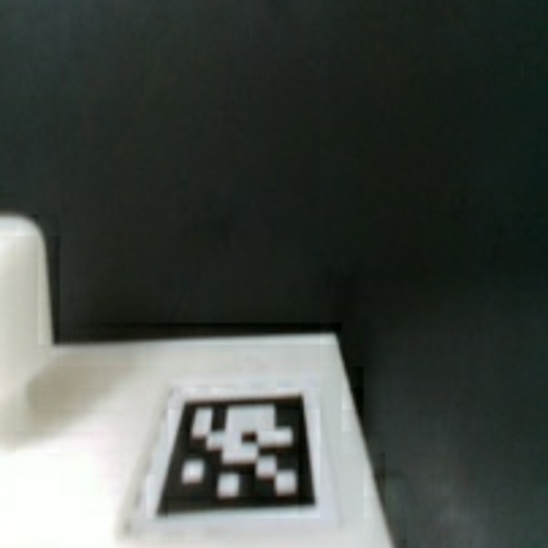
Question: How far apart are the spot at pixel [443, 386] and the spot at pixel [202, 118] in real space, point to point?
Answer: Approximately 61 mm.

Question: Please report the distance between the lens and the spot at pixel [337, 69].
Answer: Roughly 85 mm from the viewpoint.

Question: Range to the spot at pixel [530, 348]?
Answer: 93 mm or so.

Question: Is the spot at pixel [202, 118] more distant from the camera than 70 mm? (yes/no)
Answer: Yes

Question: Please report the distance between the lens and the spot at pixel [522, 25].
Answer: Roughly 84 mm.

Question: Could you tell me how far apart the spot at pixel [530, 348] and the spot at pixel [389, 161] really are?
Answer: It's about 40 mm.

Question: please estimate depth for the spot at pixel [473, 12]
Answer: 84 mm, roughly.

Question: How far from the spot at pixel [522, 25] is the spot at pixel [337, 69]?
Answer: They're about 37 mm apart.

